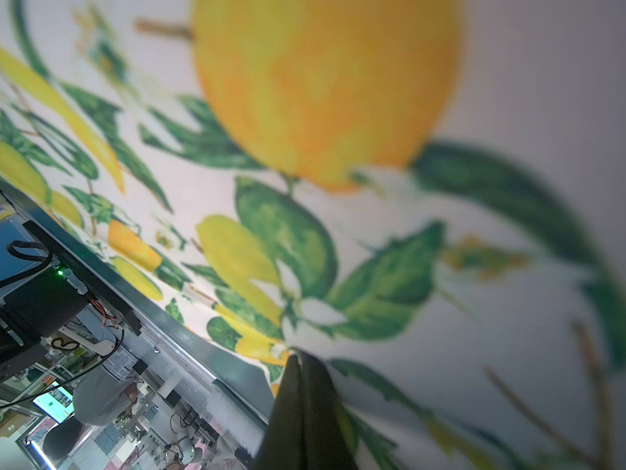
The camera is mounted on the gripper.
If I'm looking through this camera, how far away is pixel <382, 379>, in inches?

3.2

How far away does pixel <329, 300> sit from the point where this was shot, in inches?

2.8

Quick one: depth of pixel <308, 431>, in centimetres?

7.0

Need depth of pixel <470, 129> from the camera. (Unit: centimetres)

3.9

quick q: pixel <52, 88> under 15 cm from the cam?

yes

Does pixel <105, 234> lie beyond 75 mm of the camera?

yes

